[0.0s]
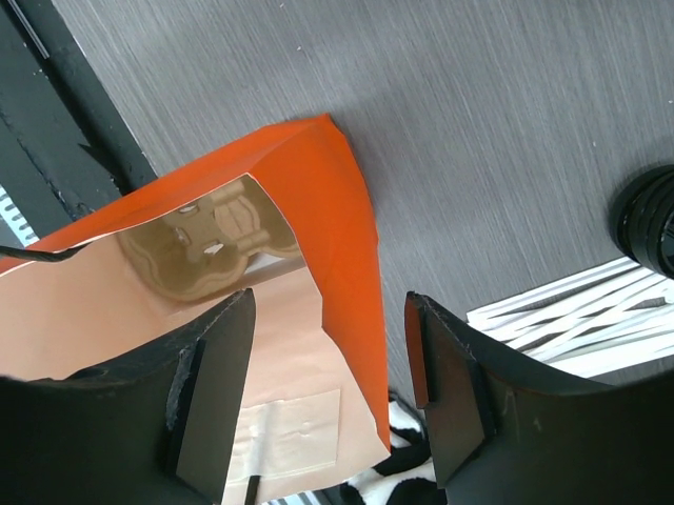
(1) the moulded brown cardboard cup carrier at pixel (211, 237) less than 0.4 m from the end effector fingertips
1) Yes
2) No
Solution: 1) Yes
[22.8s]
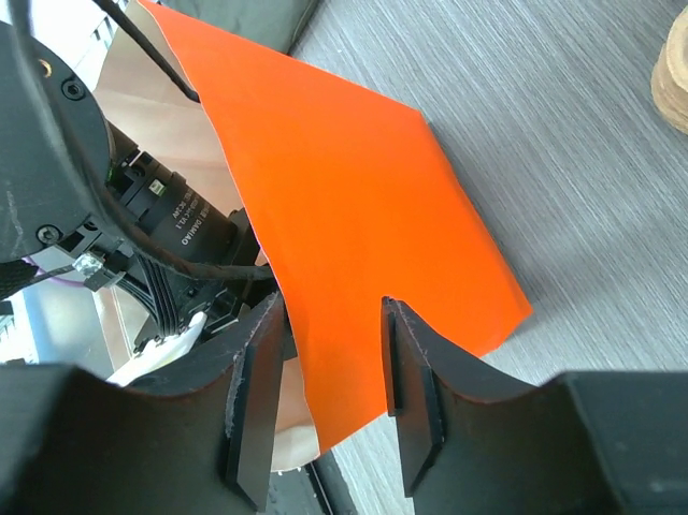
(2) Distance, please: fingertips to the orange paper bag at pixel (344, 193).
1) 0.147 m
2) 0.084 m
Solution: 2) 0.084 m
